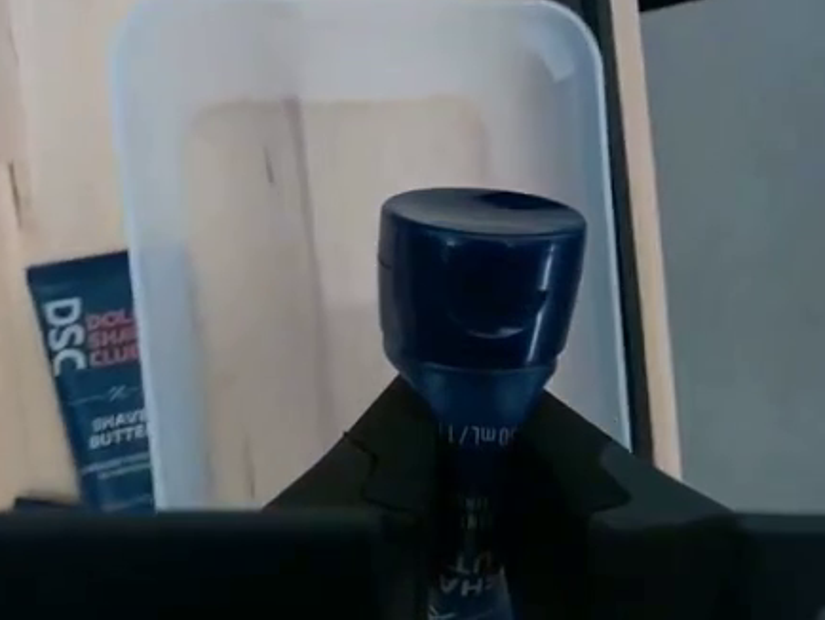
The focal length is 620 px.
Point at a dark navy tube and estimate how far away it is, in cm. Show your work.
Position in the image: (78, 288)
Edges: (57, 394), (139, 380)
Apparent size = sqrt((139 - 57)^2 + (394 - 380)^2) = 83 px
Physical size: about 2.5 cm
Distance from the camera = focal length * physical size / apparent size = 620 * 2.5 / 83 = 18.7 cm
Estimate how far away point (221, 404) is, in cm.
20.6
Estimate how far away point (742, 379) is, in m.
1.197
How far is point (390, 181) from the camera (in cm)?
21.9
